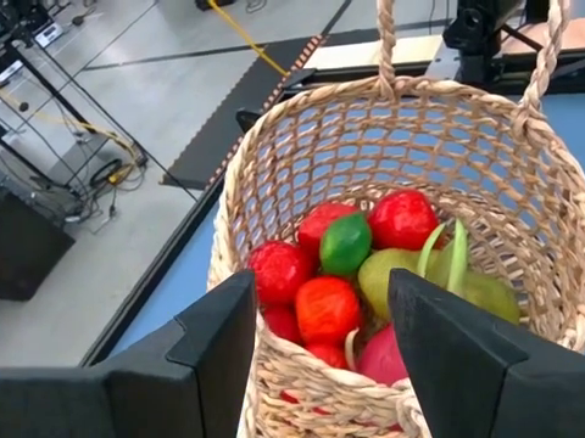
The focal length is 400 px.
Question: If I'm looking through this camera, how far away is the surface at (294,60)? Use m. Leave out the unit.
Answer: 2.79

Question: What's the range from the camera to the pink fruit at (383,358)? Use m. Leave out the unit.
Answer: 0.30

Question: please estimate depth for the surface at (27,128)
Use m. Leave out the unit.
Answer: 3.09

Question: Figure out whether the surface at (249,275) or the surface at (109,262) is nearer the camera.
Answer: surface at (249,275)

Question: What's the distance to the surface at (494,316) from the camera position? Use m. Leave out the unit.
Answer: 0.08

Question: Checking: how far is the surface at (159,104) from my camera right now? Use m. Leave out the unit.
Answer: 3.25

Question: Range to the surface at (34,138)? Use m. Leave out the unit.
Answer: 3.06

